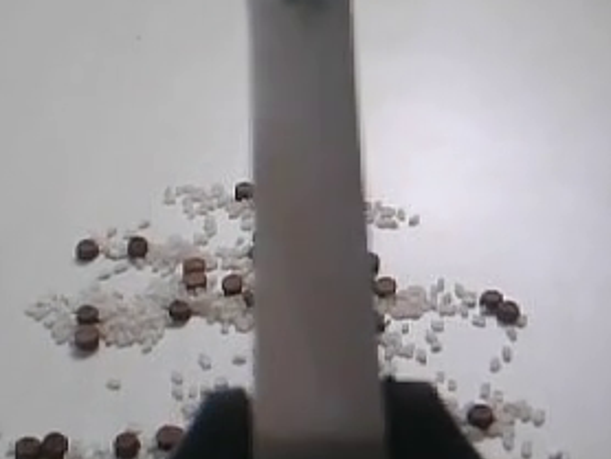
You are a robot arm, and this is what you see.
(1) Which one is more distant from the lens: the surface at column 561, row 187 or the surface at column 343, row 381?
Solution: surface at column 561, row 187
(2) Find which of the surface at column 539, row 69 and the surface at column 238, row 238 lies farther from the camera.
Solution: surface at column 539, row 69
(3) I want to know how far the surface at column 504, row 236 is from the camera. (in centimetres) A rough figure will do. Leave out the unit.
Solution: 39
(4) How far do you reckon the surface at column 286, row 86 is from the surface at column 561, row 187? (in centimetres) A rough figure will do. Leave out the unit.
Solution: 33
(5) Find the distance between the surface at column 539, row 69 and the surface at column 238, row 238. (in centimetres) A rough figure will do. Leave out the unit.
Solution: 19
